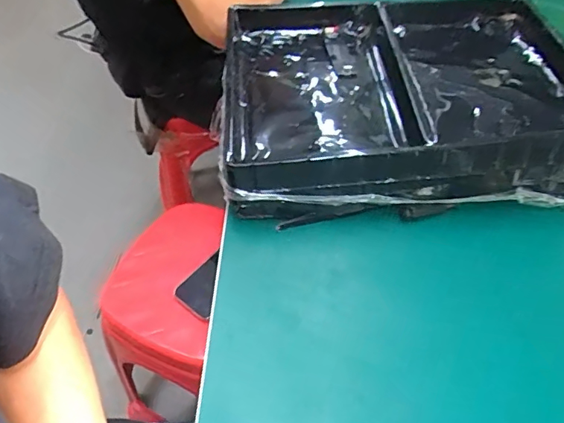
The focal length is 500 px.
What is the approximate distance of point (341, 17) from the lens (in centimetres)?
62.0

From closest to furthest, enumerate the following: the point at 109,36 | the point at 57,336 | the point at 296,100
the point at 57,336, the point at 296,100, the point at 109,36

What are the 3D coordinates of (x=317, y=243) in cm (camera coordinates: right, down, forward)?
(3.4, 3.1, 47.8)

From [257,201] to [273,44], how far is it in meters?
0.246

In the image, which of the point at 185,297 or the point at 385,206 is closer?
the point at 385,206

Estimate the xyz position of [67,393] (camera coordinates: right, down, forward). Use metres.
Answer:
(-0.150, 0.127, 0.348)

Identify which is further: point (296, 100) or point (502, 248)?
point (296, 100)

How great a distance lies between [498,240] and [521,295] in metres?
0.054

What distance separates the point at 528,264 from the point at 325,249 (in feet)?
0.633

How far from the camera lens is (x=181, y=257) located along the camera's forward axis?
81.5cm

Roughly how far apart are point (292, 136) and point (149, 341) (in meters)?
0.403

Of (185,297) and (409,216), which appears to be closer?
(409,216)

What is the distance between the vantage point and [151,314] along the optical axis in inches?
29.82

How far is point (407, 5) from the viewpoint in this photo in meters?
0.625

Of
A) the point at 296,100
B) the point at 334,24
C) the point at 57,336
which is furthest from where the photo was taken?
the point at 334,24

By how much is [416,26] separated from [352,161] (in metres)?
0.293

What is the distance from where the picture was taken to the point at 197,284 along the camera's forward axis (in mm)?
775

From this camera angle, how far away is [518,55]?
61.3 centimetres

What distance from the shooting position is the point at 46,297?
0.346m

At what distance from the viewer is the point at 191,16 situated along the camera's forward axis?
27.36 inches

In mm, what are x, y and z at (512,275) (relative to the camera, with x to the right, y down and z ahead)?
(215, 60, 462)

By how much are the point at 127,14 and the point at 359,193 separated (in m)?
0.627

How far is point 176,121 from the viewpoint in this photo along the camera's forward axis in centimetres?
102.5
